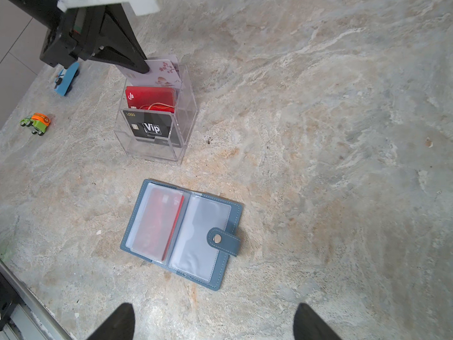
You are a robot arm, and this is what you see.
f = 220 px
**Question:** To back off from the red card near column 160, row 223, should the gripper slide right or left?
(a) right
(b) left
**Answer:** (a)

**Question:** To place the red card near column 160, row 223 at the pale pink card near column 164, row 72, would a person move it down or up in the picture?
(a) up
(b) down
**Answer:** (a)

**Question:** From the gripper, is the pale pink card near column 164, row 72 toward the left or right edge of the image?
(a) right
(b) left
**Answer:** (b)

**Question:** Does the gripper undershoot the red card near column 160, row 223 with its fingertips when it advances 4 inches in its pointing direction?
(a) No
(b) Yes
**Answer:** (b)

